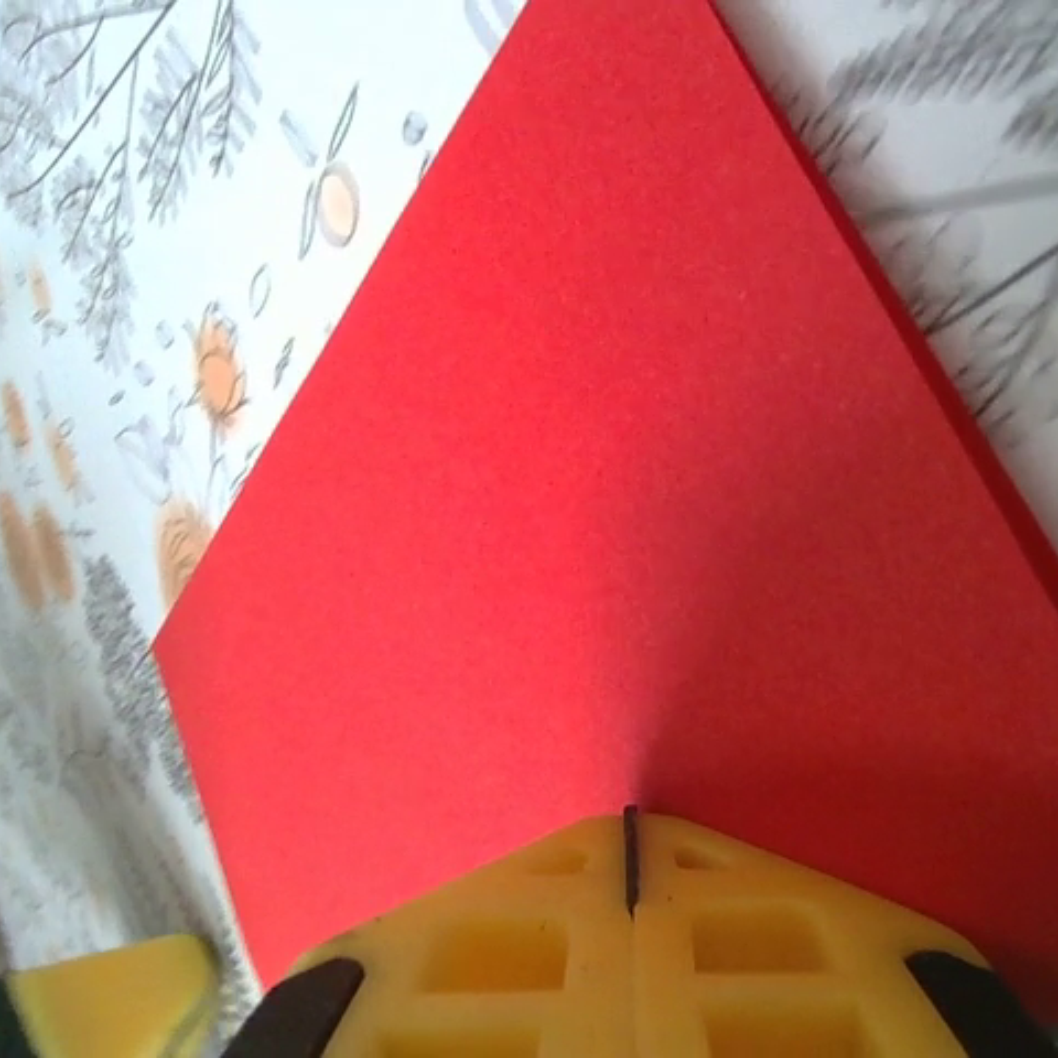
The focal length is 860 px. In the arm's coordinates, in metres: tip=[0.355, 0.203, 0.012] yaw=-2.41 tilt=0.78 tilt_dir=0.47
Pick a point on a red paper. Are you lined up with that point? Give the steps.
Red paper: pixel (622, 512)
Spot straight below the gripper: (633, 855)
Gap right in the image ≈ 0.000 m
Gap up in the image ≈ 0.039 m
Image right, in the arm's axes = (cos(yaw), sin(yaw)) = (cos(-2.41), sin(-2.41)) = (-0.744, -0.668)
Image up, in the arm's axes = (-sin(yaw), cos(yaw)) = (0.668, -0.744)
Move = gap right × image right + gap up × image up = 0.000 × (-0.744, -0.668) + 0.039 × (0.668, -0.744) = (0.026, -0.029) m
New position = tip + move = (0.355, 0.203) + (0.026, -0.029) = (0.381, 0.174) m
Distance to move = √(0.026² + (-0.029)²) = 0.039 m
Lined up (within 0.02 m)? 0.039 ≥ 0.02, so no
